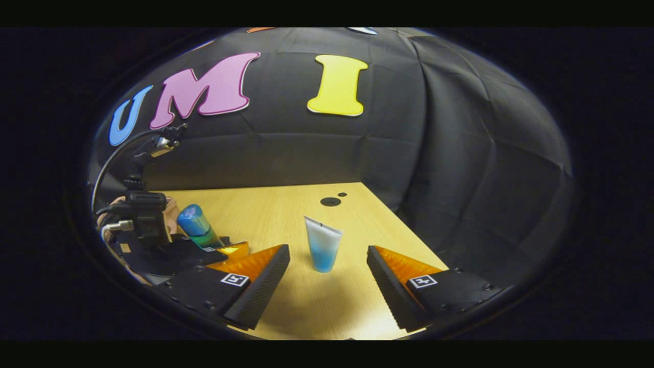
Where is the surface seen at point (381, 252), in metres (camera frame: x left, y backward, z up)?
(-0.047, -0.126, -0.063)

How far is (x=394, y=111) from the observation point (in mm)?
461

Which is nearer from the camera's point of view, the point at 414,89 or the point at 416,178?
the point at 414,89

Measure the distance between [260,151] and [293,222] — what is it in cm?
25.3

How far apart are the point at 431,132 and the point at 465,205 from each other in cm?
33.6

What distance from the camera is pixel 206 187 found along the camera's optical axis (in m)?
0.469

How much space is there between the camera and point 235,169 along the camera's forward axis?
1.492 feet

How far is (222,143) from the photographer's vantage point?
0.387m

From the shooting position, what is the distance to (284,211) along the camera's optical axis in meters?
0.400

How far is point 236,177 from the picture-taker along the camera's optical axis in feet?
1.552

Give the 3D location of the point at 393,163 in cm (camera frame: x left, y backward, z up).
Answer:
(-24.8, -57.2, 10.4)

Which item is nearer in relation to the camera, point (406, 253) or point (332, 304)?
point (332, 304)

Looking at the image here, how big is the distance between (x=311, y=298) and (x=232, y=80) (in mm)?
573

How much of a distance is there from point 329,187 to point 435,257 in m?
0.397

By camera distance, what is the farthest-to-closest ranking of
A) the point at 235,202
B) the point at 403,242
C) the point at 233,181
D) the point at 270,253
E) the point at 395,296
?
1. the point at 233,181
2. the point at 235,202
3. the point at 403,242
4. the point at 270,253
5. the point at 395,296

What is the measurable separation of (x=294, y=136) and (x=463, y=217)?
674 mm

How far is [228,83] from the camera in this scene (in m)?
0.292

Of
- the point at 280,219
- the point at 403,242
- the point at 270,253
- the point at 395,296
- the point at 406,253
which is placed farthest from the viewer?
the point at 280,219

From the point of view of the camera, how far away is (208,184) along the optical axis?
46.0 centimetres

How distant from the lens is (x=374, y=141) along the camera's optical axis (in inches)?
19.92

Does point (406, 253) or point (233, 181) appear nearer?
point (406, 253)

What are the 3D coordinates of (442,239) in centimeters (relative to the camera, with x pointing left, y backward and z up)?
(-47.4, -52.3, -24.1)

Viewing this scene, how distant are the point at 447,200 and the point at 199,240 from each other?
2.333ft
